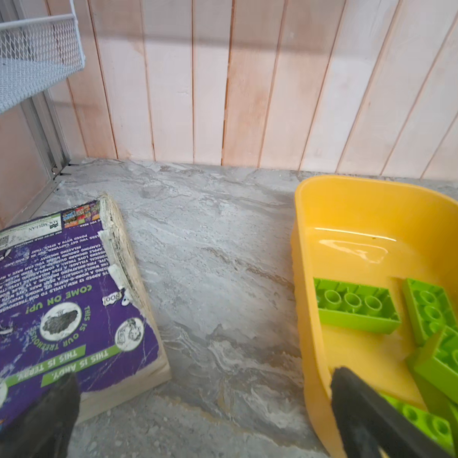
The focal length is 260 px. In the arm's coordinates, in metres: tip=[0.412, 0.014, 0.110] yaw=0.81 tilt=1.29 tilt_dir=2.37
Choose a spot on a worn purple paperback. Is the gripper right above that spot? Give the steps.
Worn purple paperback: pixel (68, 309)
Where the gripper would land: (201, 448)
Error right in the picture ~ -0.103 m
Error up in the picture ~ 0.078 m
Picture right, in the arm's axes = (cos(yaw), sin(yaw)) = (cos(0.81), sin(0.81)) = (0.689, 0.724)
Picture up, in the arm's axes = (-sin(yaw), cos(yaw)) = (-0.724, 0.689)
Move = error right * picture right + error up * picture up = -0.103 * (0.689, 0.724) + 0.078 * (-0.724, 0.689) = (-0.127, -0.021) m
New position = tip + move = (0.412, 0.014) + (-0.127, -0.021) = (0.285, -0.007) m
Length of the move = sqrt((-0.127)**2 + (-0.021)**2) = 0.129 m
Lined up (within 0.02 m)? 0.129 >= 0.02, so no
